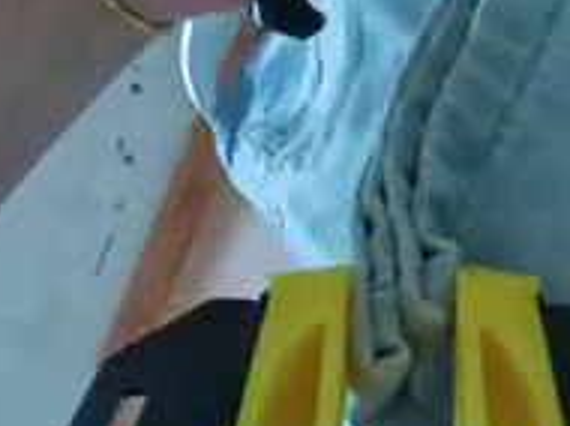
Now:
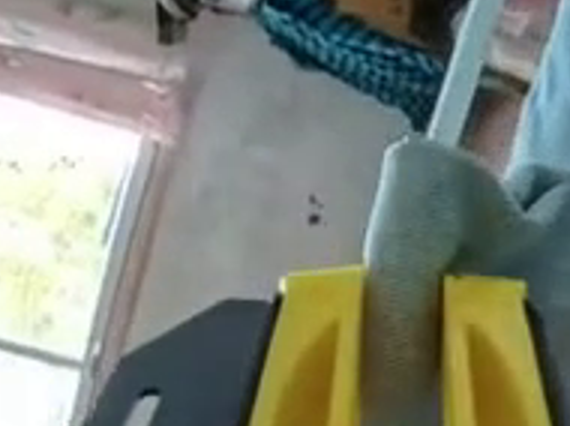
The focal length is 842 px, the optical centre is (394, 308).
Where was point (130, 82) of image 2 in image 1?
out of view
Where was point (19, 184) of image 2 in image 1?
out of view
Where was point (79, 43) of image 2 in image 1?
out of view
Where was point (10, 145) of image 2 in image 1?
out of view
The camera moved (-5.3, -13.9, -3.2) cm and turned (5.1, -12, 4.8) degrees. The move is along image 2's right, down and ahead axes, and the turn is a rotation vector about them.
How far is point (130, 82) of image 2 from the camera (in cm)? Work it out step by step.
Match in image 1: out of view, so can't triangulate
Depth ≈ 266.6 cm
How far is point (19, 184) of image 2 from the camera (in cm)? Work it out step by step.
Match in image 1: out of view, so can't triangulate
Depth ≈ 290.2 cm
